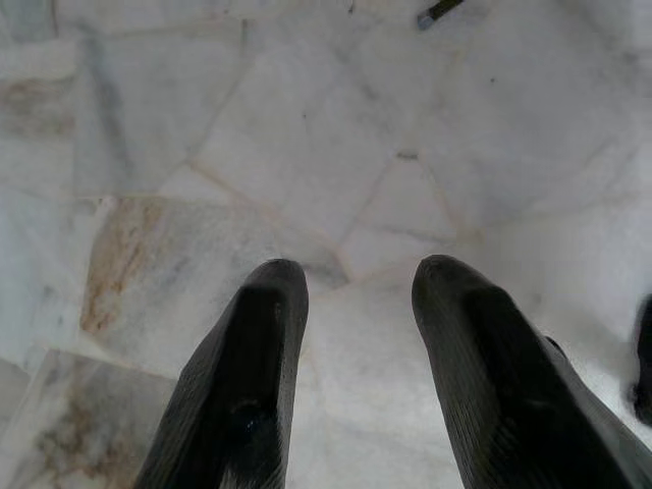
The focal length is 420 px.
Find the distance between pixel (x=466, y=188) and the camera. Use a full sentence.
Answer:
Relative to the camera, pixel (x=466, y=188) sits at a depth of 668 millimetres.
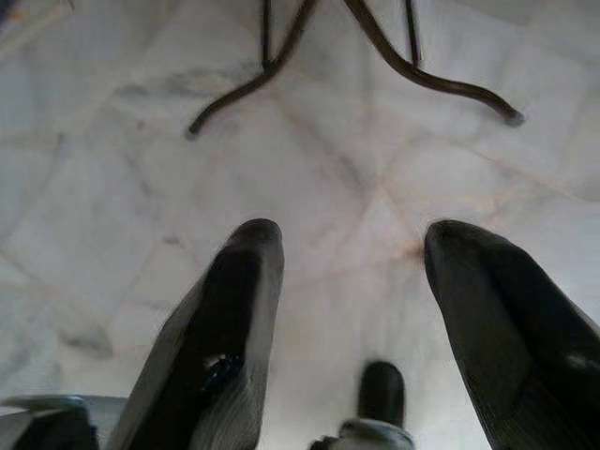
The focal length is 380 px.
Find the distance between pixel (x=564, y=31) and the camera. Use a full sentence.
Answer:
Relative to the camera, pixel (x=564, y=31) sits at a depth of 801 millimetres.
